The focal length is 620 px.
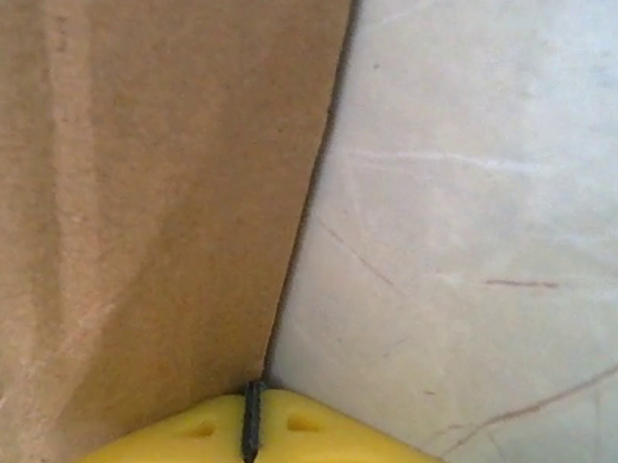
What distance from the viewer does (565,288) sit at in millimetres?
53

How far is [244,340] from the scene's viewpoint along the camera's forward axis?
81 mm

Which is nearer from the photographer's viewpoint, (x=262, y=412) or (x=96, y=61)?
(x=96, y=61)

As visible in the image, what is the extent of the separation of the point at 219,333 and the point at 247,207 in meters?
0.019

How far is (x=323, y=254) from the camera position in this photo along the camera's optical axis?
7.4 cm

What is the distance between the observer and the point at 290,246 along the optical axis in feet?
0.244

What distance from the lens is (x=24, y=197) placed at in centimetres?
5.0

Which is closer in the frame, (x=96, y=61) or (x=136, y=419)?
(x=96, y=61)

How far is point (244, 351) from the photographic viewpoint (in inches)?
3.26

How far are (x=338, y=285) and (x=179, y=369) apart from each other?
0.022 m

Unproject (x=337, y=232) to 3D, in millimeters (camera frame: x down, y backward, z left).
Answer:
(0, -71, -3)

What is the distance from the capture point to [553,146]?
49 mm

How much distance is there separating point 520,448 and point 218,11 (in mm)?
49

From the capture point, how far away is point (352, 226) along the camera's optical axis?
69 mm

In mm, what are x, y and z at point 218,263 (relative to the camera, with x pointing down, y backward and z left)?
(4, -68, 10)

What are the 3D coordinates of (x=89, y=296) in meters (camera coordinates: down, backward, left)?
(0.006, -0.059, 0.022)

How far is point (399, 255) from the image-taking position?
0.214ft

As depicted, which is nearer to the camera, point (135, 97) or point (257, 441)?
point (135, 97)

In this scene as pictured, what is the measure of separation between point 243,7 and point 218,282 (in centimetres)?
3.1
